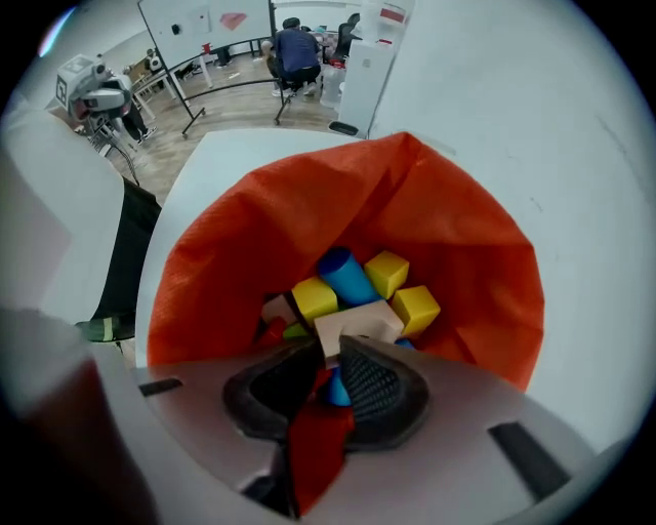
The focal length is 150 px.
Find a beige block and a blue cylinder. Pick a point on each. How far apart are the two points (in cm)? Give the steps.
Beige block: pixel (360, 320), depth ≈ 12.0 cm
Blue cylinder: pixel (347, 274), depth ≈ 11.4 cm
Gap in the image plane ≈ 4.0 cm
Depth gap = 12.0 − 11.4 = 0.6 cm
Distance = √(gap in the image plane² + depth gap²) = √(4.0² + 0.6²) = 4.0 cm
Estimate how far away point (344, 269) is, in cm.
11.1
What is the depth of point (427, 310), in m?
0.113
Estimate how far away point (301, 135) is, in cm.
27.3
